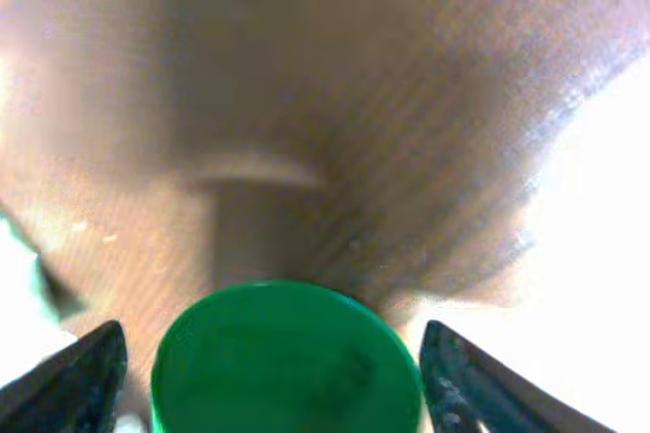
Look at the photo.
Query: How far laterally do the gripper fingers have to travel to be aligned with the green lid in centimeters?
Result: The lateral shift required before the jaws line up with the green lid is 0.4 centimeters right.
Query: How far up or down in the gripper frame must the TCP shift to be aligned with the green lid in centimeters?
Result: For the arm to point straight at the green lid, its up/down shift in the gripper's own frame is 0.3 centimeters down.
